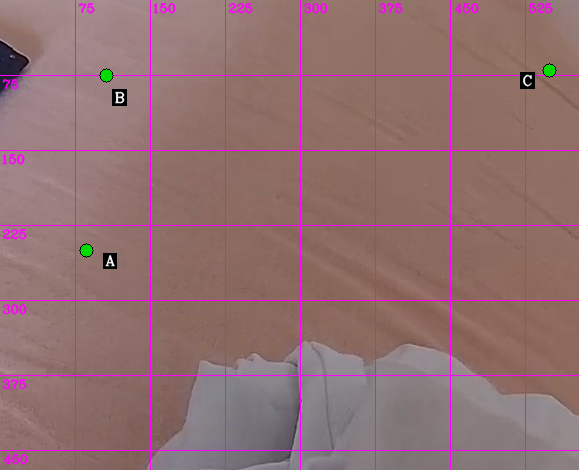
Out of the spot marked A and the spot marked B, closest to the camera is the spot marked A.
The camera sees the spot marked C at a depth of 0.553 m.
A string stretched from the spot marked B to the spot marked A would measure 0.121 m.
